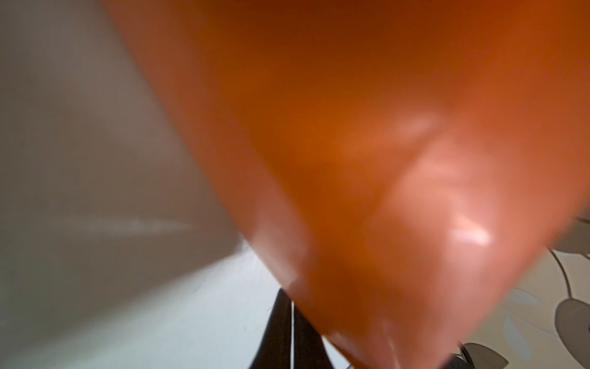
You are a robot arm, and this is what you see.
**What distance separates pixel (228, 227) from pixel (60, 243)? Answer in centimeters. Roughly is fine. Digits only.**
5

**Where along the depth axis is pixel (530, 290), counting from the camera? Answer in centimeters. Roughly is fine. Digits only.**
49

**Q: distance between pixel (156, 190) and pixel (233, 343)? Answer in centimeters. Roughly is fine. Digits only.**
10

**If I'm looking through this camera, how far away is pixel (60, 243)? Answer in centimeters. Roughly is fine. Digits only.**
6

